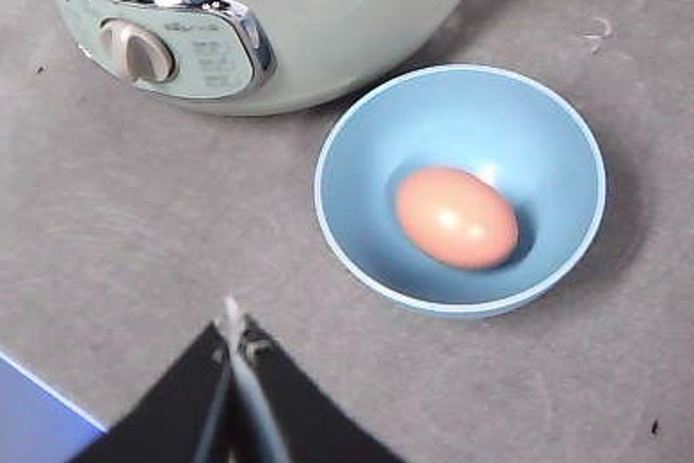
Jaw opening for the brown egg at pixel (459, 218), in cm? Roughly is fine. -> around 4 cm
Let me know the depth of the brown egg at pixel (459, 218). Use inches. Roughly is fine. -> around 14 in
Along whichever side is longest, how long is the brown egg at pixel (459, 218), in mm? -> around 59 mm
